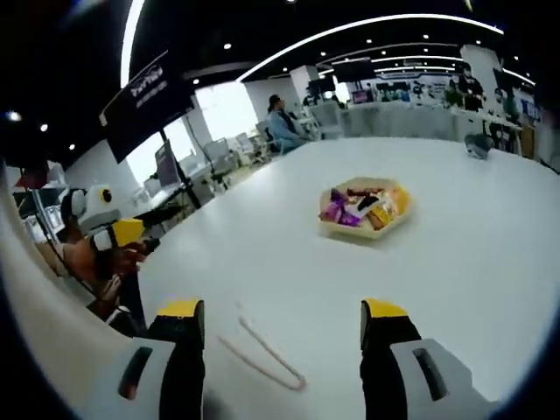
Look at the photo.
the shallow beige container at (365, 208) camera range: 13.6 in
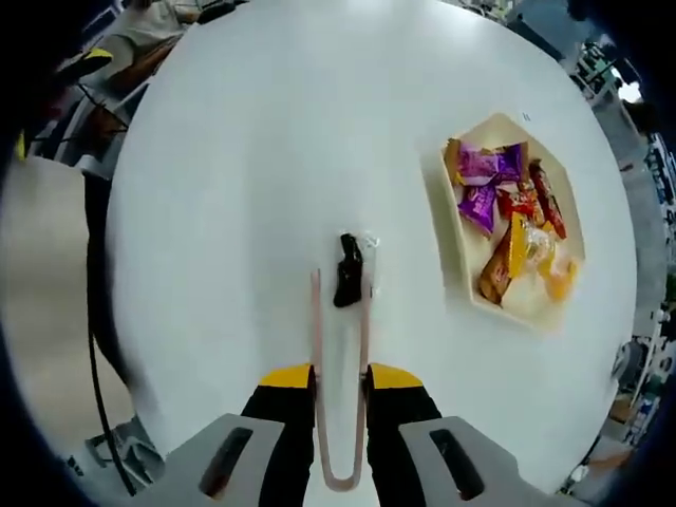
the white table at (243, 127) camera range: 6.8 in
